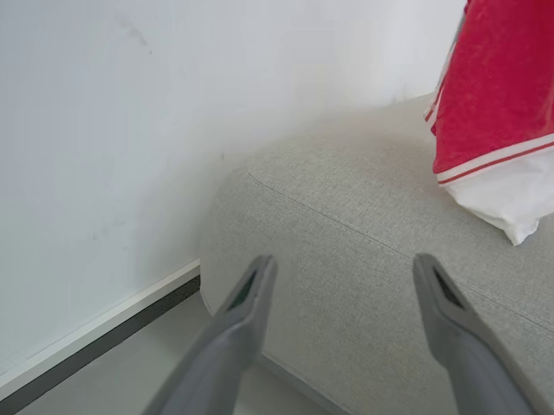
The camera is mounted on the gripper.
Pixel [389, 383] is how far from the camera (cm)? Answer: 31.4 cm or so.
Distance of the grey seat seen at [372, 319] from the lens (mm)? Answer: The depth is 308 mm.
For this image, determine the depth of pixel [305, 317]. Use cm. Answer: I'd say 35.8 cm.
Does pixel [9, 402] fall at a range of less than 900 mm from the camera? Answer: Yes.
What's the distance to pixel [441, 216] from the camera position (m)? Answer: I'd say 0.322 m.
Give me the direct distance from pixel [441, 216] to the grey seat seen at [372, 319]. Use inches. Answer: Approximately 5.0 in.
